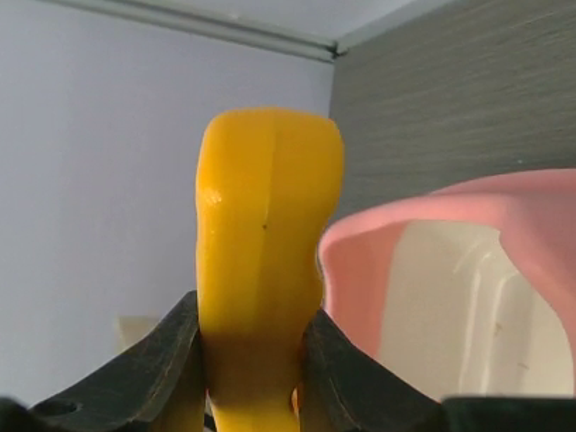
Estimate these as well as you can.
real distance the spot at (x=526, y=111) to the spot at (x=145, y=300):
556 mm
farther from lens, the spot at (x=526, y=111) or the spot at (x=145, y=300):
The spot at (x=145, y=300)
sensor-to-spot at (x=520, y=144) distance:
447 mm
closest between the spot at (x=426, y=86) and the spot at (x=58, y=297):
The spot at (x=426, y=86)
